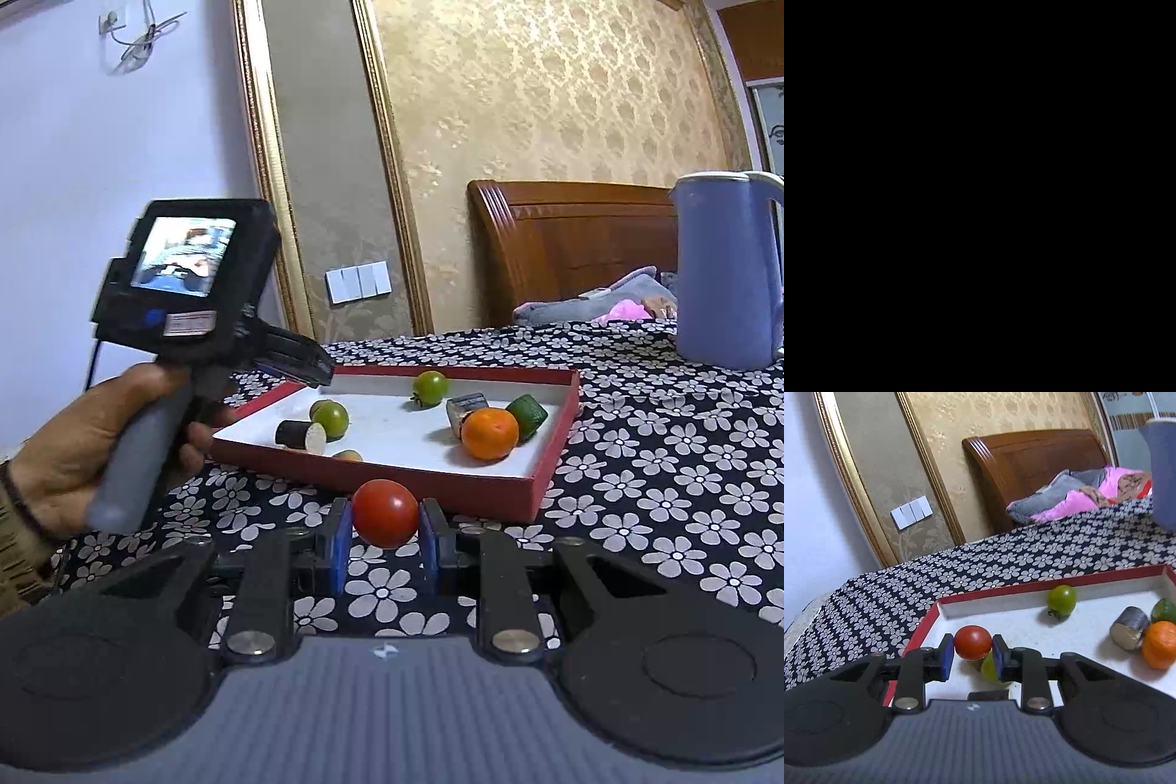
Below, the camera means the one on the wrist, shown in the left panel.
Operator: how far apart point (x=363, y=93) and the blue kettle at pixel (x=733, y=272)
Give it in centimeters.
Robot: 112.0 centimeters
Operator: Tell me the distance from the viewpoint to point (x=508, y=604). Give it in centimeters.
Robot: 6.6 centimeters
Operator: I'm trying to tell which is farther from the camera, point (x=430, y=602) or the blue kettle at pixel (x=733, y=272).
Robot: The blue kettle at pixel (x=733, y=272)
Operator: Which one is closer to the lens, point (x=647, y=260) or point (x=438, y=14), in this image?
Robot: Point (x=438, y=14)
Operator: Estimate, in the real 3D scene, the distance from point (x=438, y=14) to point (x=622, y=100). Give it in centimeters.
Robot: 93.0 centimeters
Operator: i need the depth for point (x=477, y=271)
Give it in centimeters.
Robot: 139.3 centimeters
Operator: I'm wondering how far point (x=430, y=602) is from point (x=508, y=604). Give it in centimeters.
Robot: 15.6 centimeters
